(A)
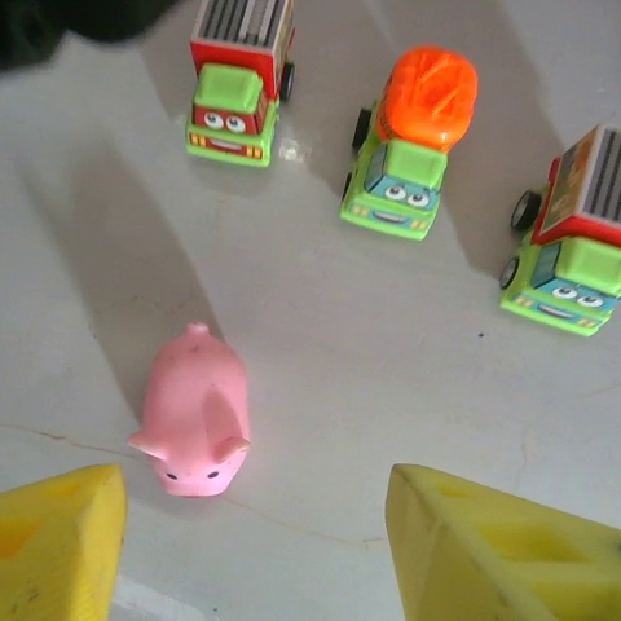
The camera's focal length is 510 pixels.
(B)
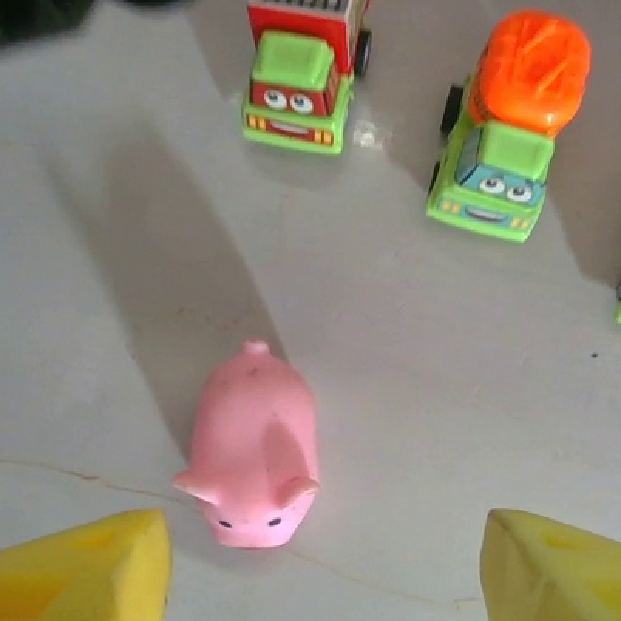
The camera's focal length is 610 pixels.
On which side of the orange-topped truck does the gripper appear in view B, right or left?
Left
